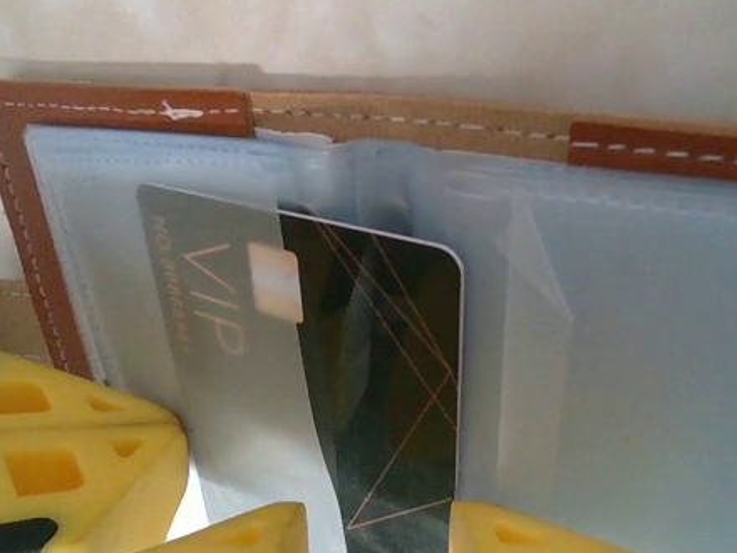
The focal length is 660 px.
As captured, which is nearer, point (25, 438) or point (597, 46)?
point (597, 46)

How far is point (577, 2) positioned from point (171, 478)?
0.325ft

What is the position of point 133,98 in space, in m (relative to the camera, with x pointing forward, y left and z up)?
(0.099, 0.035, 0.027)

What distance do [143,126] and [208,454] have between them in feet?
0.20

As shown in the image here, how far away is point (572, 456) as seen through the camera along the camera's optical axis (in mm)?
88

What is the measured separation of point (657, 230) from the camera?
0.234 feet

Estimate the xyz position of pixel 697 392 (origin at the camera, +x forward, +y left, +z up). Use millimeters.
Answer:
(77, -39, -14)

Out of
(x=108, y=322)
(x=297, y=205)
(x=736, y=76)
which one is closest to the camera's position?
(x=736, y=76)

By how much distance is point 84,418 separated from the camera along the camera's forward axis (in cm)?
11.2

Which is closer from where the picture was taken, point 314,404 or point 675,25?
point 675,25

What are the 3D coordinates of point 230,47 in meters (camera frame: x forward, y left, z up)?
(0.092, 0.019, 0.032)

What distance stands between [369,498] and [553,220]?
0.06 metres

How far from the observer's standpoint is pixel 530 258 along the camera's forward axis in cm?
7.9

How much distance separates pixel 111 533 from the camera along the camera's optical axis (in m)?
0.10

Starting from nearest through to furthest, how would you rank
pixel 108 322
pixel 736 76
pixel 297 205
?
pixel 736 76
pixel 297 205
pixel 108 322

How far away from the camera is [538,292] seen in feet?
0.26

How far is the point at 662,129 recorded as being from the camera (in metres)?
0.07

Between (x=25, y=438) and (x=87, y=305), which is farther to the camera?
(x=87, y=305)

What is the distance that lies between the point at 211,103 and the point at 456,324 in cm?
4.6

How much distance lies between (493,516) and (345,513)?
35mm

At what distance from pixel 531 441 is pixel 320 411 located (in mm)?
33

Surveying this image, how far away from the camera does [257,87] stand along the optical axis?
0.09 meters

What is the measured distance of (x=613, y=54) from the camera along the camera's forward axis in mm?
72
